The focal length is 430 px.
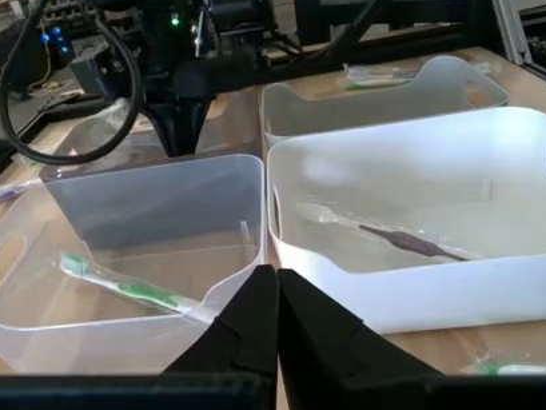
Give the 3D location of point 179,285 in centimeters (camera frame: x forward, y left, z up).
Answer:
(34.7, 7.7, -6.5)

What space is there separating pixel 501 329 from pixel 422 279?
0.077 m

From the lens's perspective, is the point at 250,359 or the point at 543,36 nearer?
the point at 250,359

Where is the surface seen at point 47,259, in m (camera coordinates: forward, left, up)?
(0.371, 0.203, -0.049)

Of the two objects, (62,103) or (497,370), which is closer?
(497,370)

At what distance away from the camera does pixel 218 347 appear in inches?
2.57

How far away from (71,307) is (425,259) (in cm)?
27.9

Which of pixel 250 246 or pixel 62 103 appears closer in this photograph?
pixel 250 246

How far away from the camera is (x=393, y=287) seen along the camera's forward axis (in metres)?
0.252

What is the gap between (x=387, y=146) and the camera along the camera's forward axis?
342 millimetres

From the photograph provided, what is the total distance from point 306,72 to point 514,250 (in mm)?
493

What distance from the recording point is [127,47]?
0.320 metres

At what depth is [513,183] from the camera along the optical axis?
34.6 cm

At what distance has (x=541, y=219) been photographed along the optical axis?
1.061 ft

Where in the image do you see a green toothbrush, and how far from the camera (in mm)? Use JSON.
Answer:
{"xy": [126, 286], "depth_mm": 329}

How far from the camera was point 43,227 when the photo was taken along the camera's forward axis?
1.249ft

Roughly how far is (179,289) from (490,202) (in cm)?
26.2

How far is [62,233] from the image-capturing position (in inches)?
15.56
